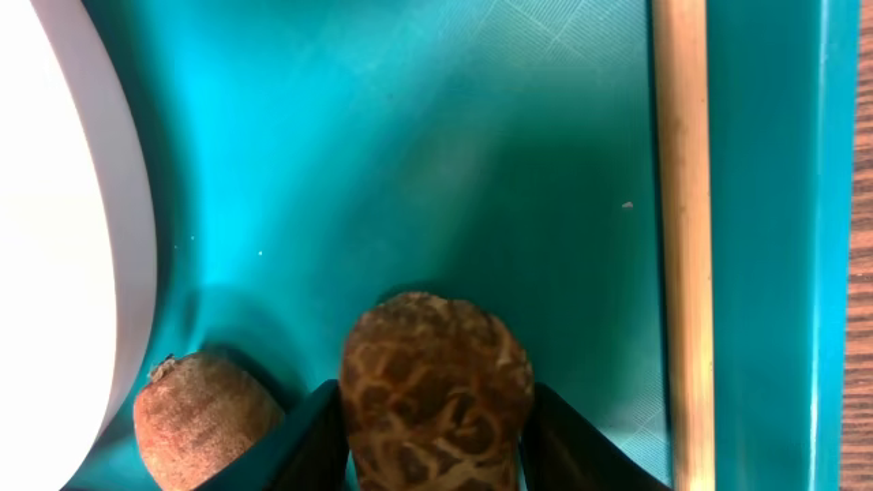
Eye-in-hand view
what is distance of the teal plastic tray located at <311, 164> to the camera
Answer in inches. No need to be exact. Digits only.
4
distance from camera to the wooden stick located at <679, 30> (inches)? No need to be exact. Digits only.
3
